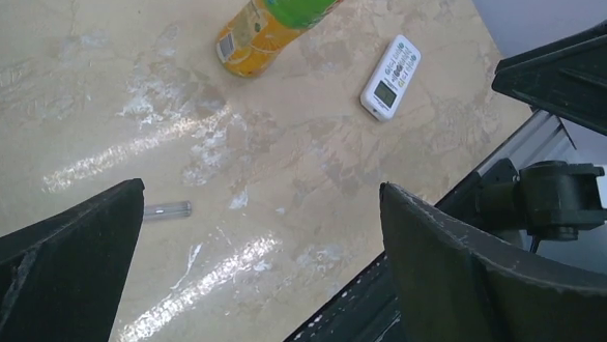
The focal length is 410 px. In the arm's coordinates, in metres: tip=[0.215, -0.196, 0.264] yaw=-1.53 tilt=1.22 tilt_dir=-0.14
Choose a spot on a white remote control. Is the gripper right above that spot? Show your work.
White remote control: at (382, 94)
Where the gripper would land: (148, 234)
Gap right in the picture ≈ 0.265 m
Gap up in the picture ≈ 0.177 m
Picture right, in the arm's axes = (cos(yaw), sin(yaw)) = (cos(-1.53), sin(-1.53)) = (0.041, -0.999)
Picture up, in the arm's axes = (-sin(yaw), cos(yaw)) = (0.999, 0.041)
Move = gap right × picture right + gap up × picture up = 0.265 × (0.041, -0.999) + 0.177 × (0.999, 0.041) = (0.188, -0.257) m
Goal = tip + move = (0.215, -0.196) + (0.188, -0.257) = (0.403, -0.453) m
Distance to move = √(0.188² + (-0.257)²) = 0.318 m
Lined up (within 0.02 m)? 0.318 ≥ 0.02, so no
